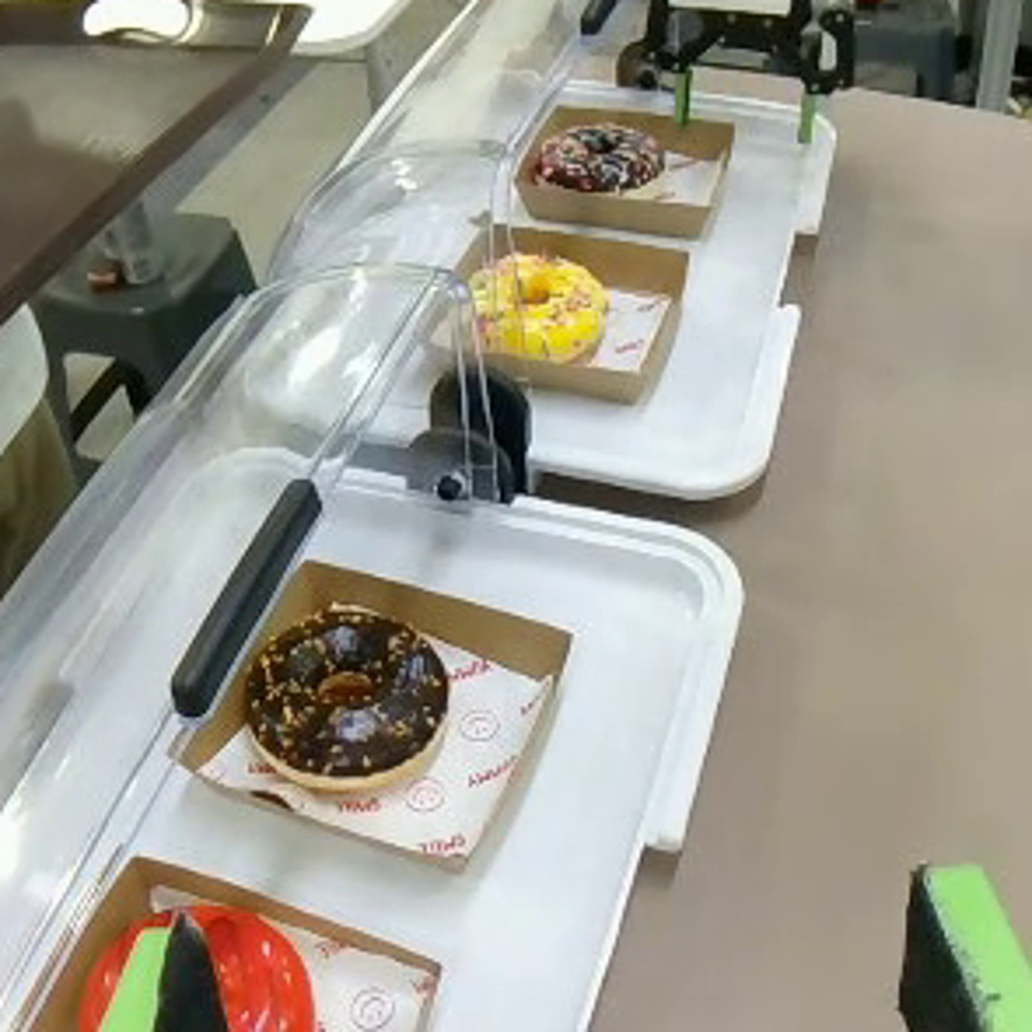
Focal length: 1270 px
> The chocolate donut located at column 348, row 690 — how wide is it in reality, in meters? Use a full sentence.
To fit around the chocolate donut located at column 348, row 690, the fingers should spread 0.09 m.
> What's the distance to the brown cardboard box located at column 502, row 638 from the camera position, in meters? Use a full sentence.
The estimated depth of the brown cardboard box located at column 502, row 638 from the camera is 0.59 m.
